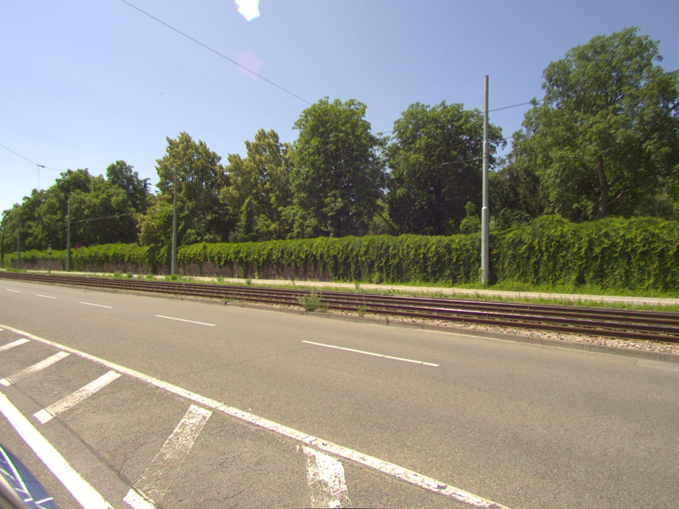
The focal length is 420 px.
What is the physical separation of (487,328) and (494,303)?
624cm

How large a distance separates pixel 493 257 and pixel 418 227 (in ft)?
39.0

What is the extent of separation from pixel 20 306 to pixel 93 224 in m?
53.7

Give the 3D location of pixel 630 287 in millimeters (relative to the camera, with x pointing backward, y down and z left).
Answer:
(-17161, 1328, -11915)

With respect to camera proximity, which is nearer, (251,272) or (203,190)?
(251,272)

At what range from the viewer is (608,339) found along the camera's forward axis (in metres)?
8.43

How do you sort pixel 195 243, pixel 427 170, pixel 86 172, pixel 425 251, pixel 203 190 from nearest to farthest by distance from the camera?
1. pixel 425 251
2. pixel 427 170
3. pixel 195 243
4. pixel 203 190
5. pixel 86 172

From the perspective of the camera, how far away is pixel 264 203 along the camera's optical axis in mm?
46977

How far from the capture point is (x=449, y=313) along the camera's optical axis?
1274cm

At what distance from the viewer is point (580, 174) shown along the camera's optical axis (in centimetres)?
2288

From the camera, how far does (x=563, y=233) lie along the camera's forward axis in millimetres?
18935

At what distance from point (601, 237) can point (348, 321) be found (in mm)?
13017

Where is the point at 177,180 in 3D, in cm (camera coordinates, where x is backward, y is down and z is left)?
(-4672, -784, 1774)

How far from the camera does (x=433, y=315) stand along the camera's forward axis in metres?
13.0

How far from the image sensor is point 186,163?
1942 inches

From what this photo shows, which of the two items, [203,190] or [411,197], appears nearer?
[411,197]

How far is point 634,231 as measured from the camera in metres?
17.2

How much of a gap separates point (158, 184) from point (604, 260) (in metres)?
43.2

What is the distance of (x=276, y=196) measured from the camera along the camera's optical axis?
4297 centimetres

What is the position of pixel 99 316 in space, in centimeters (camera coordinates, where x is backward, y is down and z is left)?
(-1210, 170, 680)

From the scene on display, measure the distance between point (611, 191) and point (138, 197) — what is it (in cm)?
7277

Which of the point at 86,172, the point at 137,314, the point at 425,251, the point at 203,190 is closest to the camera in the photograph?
the point at 137,314

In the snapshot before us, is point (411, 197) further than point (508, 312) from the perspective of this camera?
Yes
